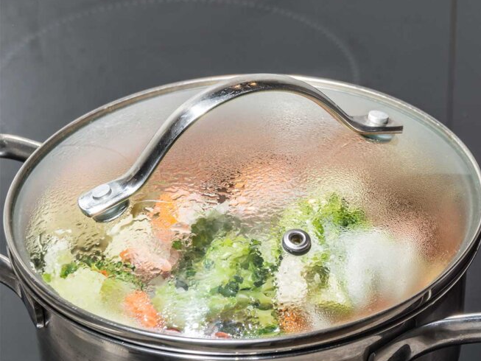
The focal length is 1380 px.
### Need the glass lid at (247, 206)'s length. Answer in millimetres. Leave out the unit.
211

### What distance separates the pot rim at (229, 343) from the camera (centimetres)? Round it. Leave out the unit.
55

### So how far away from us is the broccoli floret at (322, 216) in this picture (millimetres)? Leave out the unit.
625

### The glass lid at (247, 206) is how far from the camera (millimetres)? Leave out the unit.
624

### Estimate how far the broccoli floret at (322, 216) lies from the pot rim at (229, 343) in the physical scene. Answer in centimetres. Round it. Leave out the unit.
9

